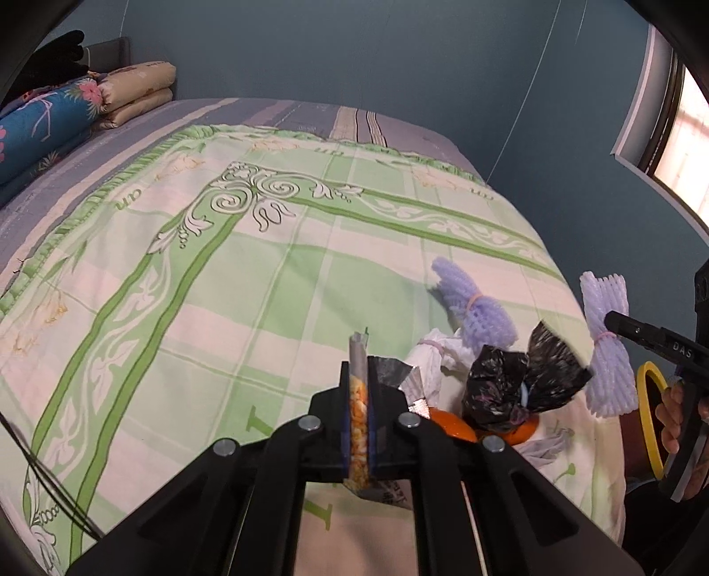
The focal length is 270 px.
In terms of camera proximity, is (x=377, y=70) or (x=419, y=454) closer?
(x=419, y=454)

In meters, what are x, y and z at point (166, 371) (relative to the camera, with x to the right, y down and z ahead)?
(-0.159, 0.058, 0.185)

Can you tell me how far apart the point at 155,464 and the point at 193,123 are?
1101 mm

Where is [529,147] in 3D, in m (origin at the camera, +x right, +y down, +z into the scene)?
(0.899, -0.801, 1.024)

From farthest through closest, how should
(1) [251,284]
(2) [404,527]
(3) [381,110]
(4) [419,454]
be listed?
(3) [381,110] → (1) [251,284] → (2) [404,527] → (4) [419,454]

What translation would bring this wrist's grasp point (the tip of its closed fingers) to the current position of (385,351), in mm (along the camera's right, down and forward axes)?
(29, 10, 120)

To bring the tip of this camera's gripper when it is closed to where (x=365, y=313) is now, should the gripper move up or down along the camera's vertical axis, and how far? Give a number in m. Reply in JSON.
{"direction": "up", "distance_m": 0.024}

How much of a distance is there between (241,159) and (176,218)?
216mm

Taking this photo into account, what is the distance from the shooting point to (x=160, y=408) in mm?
163

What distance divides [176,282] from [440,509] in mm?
296

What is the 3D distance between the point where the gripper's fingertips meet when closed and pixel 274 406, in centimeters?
9.9

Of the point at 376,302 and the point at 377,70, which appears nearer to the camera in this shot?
the point at 376,302

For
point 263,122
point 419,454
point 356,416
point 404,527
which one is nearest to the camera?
point 419,454

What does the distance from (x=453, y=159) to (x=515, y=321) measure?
818 mm

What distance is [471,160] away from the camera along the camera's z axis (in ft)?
4.490

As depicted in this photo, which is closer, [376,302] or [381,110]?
[376,302]

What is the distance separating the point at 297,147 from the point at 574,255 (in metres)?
0.969

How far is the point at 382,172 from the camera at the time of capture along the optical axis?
49.6 cm

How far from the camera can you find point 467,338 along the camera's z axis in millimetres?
228

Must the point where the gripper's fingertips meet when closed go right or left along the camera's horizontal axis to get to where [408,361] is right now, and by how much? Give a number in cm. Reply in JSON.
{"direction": "right", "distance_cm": 4.6}

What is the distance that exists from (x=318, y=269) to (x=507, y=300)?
252 millimetres

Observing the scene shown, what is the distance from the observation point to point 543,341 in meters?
0.185

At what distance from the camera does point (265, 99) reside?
1129 mm

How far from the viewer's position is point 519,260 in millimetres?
389

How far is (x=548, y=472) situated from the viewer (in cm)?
17.9

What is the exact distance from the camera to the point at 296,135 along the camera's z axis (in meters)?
0.695

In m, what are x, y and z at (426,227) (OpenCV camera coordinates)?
(0.111, -0.115, 0.399)
